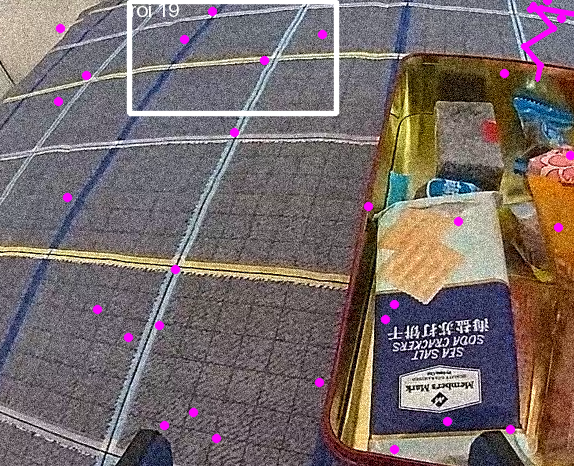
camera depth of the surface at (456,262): 187 mm.
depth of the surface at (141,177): 329 mm.
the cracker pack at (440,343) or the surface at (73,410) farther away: The surface at (73,410).
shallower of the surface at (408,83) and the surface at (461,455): The surface at (461,455).
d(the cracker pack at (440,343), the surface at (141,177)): 241 mm.
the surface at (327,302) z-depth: 233 mm.
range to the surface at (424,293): 184 mm.
